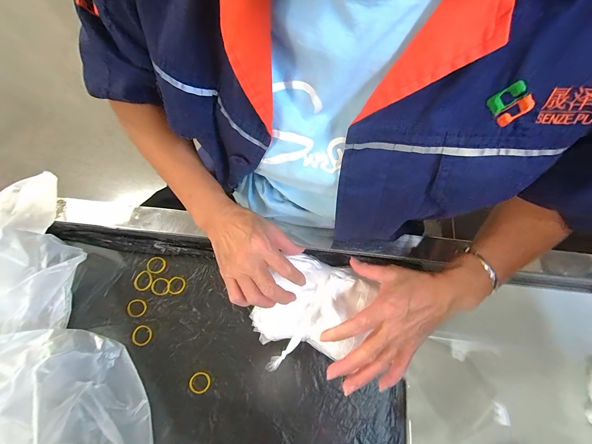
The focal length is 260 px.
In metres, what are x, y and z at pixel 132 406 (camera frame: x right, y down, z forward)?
(-0.208, 0.234, 0.333)

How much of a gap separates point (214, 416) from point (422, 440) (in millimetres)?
266

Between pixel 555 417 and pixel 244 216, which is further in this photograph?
pixel 555 417

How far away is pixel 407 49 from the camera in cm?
15.3

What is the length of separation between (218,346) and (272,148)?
11.31 inches

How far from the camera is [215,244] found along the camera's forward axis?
316mm

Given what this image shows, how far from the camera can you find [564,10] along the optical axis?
0.459 ft

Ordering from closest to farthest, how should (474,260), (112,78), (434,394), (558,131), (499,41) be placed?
(499,41)
(558,131)
(112,78)
(474,260)
(434,394)

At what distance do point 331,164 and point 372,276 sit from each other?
0.523 ft

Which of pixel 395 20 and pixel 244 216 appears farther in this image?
pixel 244 216

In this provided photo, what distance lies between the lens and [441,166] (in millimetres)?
199

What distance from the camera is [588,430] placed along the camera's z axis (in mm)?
331

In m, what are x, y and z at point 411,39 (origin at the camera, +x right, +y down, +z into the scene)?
(0.066, -0.104, 0.150)

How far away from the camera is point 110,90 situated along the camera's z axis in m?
0.269

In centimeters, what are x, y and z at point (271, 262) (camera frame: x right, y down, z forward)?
(-2.7, 4.5, 29.0)

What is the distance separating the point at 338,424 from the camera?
0.337m

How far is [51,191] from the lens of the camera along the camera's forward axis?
0.380 m

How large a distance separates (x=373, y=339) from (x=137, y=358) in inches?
12.39

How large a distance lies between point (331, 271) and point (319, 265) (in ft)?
0.059

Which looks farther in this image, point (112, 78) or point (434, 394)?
point (434, 394)

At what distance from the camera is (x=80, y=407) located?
30.8cm

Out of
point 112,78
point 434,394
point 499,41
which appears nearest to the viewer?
point 499,41
